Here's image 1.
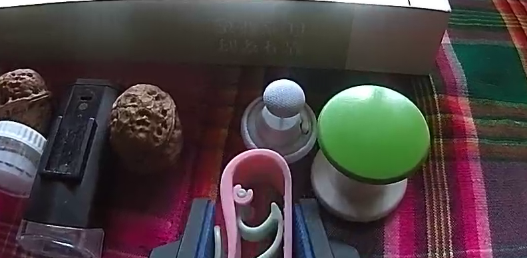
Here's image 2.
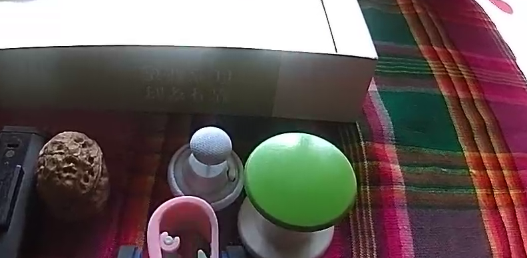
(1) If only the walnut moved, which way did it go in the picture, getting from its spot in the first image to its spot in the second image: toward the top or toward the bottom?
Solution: toward the bottom
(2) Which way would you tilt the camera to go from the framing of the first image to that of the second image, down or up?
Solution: up
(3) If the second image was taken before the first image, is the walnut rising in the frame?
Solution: yes
